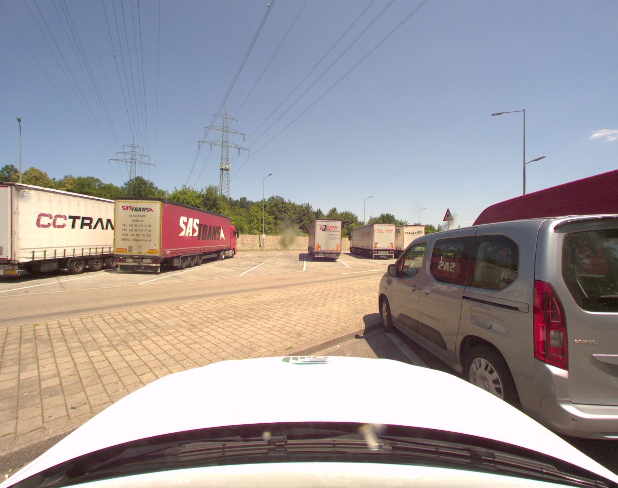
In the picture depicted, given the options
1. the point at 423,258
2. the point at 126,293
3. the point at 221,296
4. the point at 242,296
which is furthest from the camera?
the point at 126,293

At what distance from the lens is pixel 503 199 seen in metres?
6.13

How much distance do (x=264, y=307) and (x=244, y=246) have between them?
40837 millimetres

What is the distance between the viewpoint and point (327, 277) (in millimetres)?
14025

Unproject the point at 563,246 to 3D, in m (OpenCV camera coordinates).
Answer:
(1.86, 0.02, 2.16)

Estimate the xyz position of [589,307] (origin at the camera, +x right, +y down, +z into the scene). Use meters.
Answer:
(1.98, 0.45, 2.08)

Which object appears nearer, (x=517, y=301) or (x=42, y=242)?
(x=517, y=301)

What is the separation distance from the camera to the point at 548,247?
7.19 feet

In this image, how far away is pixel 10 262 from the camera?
11160 mm

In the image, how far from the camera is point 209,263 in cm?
2252

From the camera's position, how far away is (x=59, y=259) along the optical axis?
13293 mm

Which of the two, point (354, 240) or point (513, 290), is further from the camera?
point (354, 240)

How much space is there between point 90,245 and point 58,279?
2.72 m

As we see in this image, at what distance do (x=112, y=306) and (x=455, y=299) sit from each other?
25.4ft

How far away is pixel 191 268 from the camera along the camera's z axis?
18.4 metres

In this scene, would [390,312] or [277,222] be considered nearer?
[390,312]

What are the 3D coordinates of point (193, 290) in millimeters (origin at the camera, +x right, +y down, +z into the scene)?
(-4133, 1644, 10078)

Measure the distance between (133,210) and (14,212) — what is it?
4.49 m

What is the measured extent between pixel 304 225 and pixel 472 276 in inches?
2239

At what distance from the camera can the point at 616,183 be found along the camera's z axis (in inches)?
152

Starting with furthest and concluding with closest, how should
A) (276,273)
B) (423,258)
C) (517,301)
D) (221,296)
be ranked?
(276,273)
(221,296)
(423,258)
(517,301)

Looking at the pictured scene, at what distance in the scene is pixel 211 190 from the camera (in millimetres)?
45199

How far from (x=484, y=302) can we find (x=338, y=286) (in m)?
7.69
